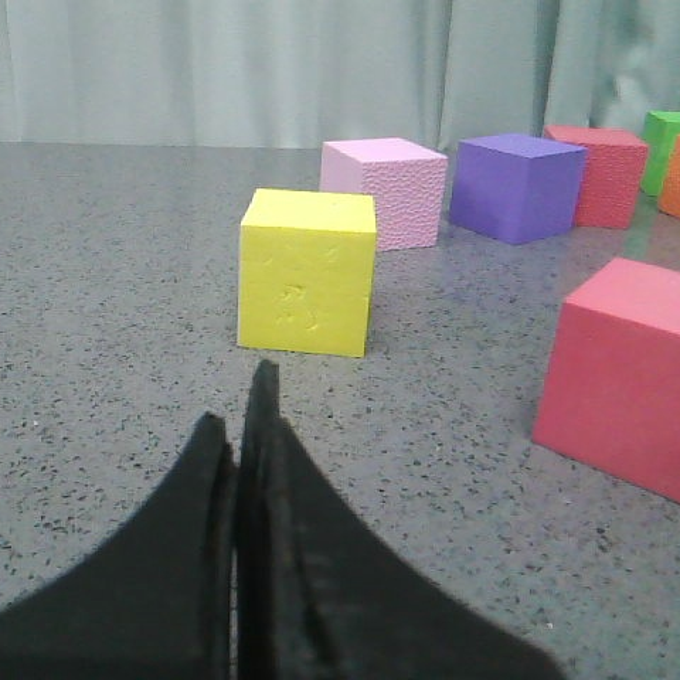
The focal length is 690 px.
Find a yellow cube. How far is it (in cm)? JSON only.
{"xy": [308, 241], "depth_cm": 30.3}
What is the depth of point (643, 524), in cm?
22.6
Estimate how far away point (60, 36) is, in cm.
69.3
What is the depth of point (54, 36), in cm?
69.3
